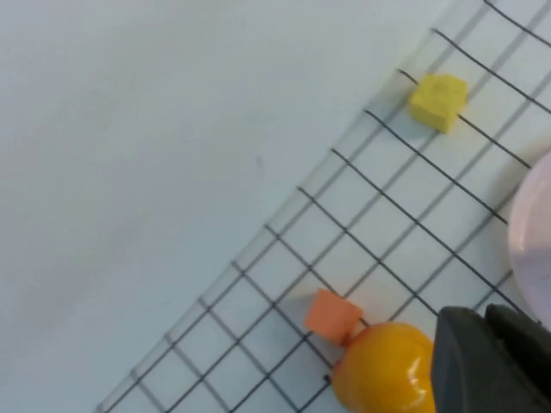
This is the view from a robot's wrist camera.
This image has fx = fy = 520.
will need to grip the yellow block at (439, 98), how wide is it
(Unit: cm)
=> 4.5 cm
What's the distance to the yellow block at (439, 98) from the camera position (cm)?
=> 47.9 cm
